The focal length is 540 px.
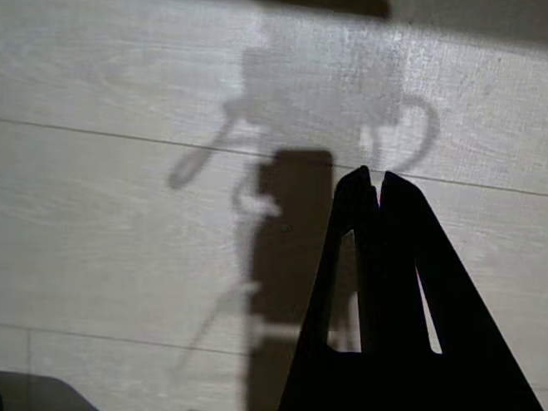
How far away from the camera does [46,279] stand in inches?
20.20

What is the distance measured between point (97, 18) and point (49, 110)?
8.8 cm

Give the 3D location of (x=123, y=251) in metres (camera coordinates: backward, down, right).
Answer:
(-0.499, 0.042, -0.136)

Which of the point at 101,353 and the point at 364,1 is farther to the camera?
the point at 101,353

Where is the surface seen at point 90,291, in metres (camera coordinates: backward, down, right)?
(-0.513, 0.080, -0.170)

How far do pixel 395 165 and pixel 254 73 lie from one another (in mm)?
143

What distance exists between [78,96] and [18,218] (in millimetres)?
126

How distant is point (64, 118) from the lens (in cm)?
46.8

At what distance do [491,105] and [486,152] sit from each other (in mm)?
40

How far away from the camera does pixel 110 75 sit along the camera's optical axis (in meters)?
0.46

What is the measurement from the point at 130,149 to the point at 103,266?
0.11m

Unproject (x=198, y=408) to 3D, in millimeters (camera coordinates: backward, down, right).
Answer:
(-541, 202, -76)

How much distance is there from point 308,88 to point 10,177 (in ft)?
0.88

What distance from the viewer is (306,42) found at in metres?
0.43

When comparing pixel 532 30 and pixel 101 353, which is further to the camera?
pixel 101 353

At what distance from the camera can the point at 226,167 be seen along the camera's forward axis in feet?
1.54

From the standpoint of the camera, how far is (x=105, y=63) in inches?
17.82

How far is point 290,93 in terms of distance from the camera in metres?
0.45

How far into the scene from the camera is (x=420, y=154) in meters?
0.45

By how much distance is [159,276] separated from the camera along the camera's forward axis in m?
0.50

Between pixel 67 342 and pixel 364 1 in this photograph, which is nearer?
pixel 364 1
